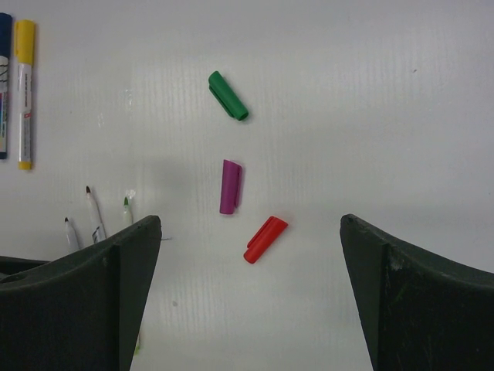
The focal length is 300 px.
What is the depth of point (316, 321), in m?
0.226
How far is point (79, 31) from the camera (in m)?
0.275
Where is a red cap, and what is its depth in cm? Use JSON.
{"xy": [275, 226], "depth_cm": 22.3}
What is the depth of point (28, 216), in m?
0.291
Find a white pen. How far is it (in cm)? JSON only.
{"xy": [98, 227], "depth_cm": 26.6}
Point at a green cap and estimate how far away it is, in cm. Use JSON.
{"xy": [220, 89], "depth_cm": 23.2}
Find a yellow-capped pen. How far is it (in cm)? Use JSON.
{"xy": [25, 27], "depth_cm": 28.0}
